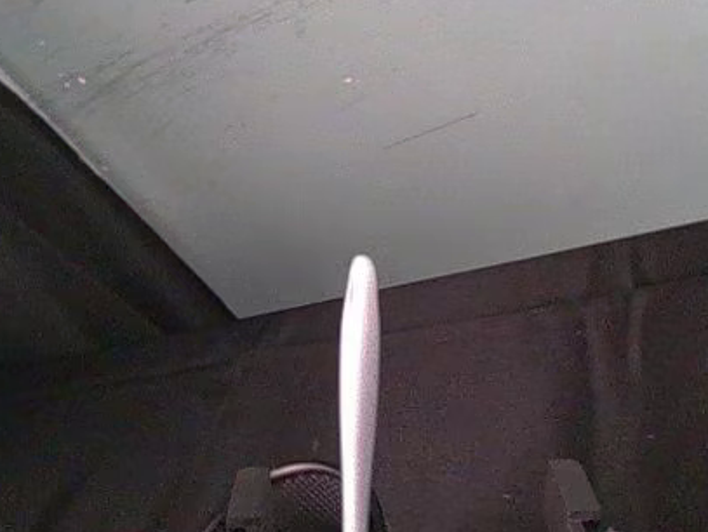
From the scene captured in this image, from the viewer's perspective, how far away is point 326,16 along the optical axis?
681 mm

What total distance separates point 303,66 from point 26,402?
449 millimetres

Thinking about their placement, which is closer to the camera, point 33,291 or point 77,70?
point 77,70

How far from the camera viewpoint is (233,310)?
1.104 metres

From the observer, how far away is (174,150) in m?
0.884

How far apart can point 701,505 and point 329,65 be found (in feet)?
1.875

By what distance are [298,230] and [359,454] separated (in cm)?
73.7

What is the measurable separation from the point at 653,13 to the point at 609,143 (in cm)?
14.4

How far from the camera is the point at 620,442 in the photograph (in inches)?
12.13

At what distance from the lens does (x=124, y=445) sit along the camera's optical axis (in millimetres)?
530

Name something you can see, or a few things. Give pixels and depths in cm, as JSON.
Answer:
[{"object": "spoon handle", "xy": [355, 425], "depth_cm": 19.4}]

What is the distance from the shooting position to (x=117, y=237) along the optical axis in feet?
3.141

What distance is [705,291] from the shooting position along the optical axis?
0.335m

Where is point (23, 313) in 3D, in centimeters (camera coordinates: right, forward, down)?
(-45.1, 94.1, 6.5)

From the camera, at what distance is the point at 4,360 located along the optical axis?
3.085ft

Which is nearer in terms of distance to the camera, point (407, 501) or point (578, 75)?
point (407, 501)

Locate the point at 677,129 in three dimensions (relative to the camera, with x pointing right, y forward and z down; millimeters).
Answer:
(317, 659, -134)

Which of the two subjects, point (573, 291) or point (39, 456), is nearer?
point (573, 291)
